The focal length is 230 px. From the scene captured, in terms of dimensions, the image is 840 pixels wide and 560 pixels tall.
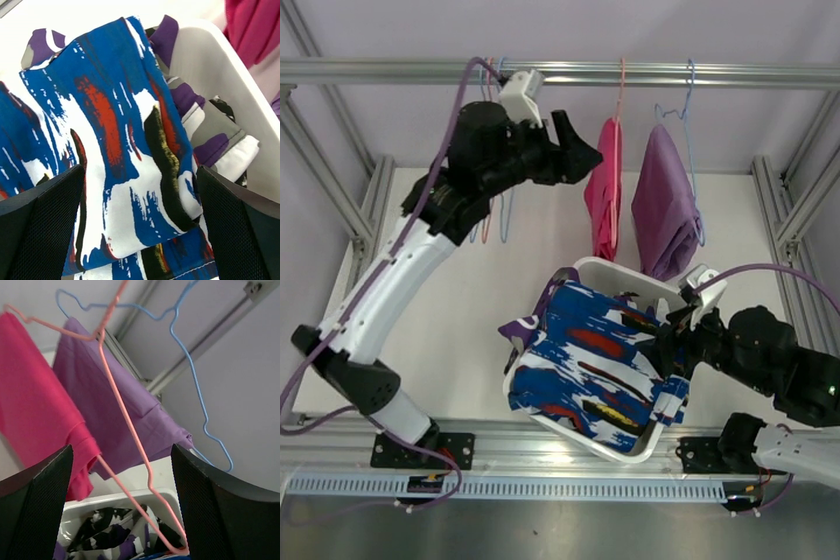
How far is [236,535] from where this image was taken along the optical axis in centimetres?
6.8

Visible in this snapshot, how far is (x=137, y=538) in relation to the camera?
1.263 ft

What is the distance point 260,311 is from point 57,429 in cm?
56.8

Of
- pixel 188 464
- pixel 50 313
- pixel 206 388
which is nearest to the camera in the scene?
pixel 188 464

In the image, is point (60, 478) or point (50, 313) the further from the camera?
point (50, 313)

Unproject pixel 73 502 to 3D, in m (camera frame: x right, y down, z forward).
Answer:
(-0.112, 0.138, 0.372)

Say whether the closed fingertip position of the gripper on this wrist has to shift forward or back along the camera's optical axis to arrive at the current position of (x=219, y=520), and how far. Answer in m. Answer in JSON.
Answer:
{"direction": "back", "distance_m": 0.070}

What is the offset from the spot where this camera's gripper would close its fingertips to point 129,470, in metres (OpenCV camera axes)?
(-0.017, 0.125, 0.498)

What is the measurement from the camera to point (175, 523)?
474 mm

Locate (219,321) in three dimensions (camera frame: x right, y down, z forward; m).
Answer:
(0.187, -0.232, 0.551)

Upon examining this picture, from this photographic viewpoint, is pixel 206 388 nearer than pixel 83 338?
No

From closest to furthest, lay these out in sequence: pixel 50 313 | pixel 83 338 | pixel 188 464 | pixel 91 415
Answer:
pixel 188 464 < pixel 83 338 < pixel 91 415 < pixel 50 313

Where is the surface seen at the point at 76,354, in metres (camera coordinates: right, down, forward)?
(-0.112, -0.115, 0.394)

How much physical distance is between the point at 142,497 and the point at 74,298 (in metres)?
0.53

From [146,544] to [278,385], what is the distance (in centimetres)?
51.4

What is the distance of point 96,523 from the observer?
432 mm

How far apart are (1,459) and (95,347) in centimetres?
33.6

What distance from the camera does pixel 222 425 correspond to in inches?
30.33

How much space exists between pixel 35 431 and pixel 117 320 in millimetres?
643

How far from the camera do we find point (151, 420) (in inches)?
14.46

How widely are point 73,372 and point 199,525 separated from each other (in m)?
0.38

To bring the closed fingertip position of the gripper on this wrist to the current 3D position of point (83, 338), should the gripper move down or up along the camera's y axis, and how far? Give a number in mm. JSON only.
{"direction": "up", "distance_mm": 156}

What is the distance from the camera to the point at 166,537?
1.477ft

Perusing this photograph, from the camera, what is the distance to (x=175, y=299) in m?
0.73

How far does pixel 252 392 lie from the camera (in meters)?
0.67

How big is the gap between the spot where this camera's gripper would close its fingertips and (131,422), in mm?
240

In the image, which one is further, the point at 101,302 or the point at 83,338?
the point at 101,302
